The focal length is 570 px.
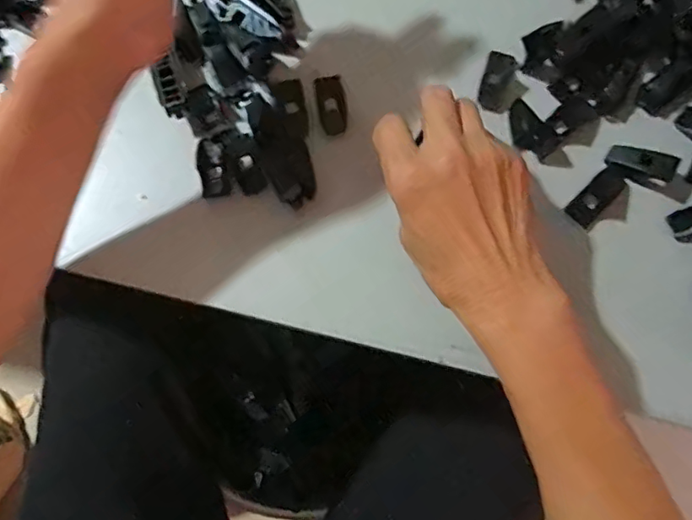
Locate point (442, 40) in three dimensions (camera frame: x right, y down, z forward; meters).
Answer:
(0.067, -0.152, 0.392)

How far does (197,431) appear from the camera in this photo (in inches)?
20.29

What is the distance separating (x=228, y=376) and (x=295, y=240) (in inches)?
8.87

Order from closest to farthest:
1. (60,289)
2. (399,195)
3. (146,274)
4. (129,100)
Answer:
1. (399,195)
2. (146,274)
3. (60,289)
4. (129,100)

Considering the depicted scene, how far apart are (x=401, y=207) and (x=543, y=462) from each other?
15.1 cm

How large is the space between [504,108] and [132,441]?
41.0 centimetres

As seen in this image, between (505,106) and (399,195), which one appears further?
(505,106)

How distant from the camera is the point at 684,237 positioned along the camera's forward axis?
0.346 metres

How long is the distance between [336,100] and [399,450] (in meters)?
0.311

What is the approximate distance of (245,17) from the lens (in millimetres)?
380

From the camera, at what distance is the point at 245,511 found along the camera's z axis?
497mm

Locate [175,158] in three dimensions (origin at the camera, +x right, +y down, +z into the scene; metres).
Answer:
(-0.169, -0.100, 0.558)

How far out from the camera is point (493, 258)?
11.07 inches

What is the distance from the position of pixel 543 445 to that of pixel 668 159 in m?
0.192

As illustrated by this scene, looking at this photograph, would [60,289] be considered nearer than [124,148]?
Yes

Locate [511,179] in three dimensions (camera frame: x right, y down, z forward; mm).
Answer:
(85, -41, 291)

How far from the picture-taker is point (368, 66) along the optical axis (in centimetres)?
38.6

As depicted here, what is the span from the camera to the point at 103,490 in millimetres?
480

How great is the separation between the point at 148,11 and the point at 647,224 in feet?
1.015

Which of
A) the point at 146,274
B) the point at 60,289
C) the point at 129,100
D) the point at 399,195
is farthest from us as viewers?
the point at 129,100

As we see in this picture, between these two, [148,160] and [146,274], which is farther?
[148,160]

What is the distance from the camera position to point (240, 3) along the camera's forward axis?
378mm

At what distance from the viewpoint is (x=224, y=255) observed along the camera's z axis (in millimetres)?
355
